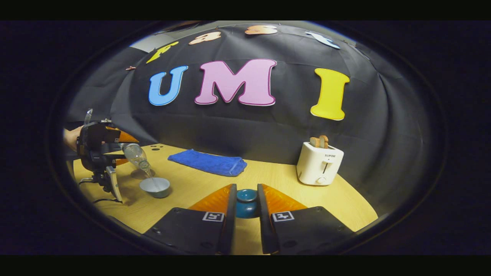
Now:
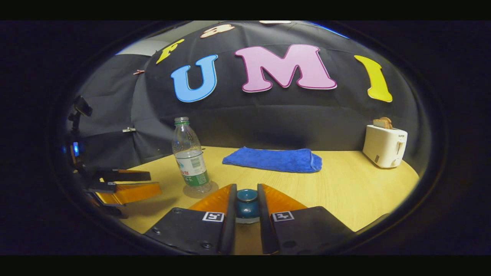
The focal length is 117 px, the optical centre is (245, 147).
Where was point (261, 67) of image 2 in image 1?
[214, 82]
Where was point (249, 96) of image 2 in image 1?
[199, 107]
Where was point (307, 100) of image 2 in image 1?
[245, 113]
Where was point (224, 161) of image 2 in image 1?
[168, 158]
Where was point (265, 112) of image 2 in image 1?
[208, 122]
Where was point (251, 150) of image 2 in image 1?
[195, 152]
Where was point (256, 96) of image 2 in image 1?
[204, 108]
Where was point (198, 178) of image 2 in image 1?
[144, 164]
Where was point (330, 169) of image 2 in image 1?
[247, 176]
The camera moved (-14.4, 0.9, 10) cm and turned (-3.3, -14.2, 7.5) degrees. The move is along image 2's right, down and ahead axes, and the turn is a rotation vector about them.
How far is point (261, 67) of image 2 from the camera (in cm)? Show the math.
Same point in image 1: (214, 82)
Lens distortion: too large to triangulate
Depth ~ 34.3 cm
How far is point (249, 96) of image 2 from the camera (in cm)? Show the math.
Same point in image 1: (199, 107)
Lens distortion: too large to triangulate
Depth ~ 43.0 cm
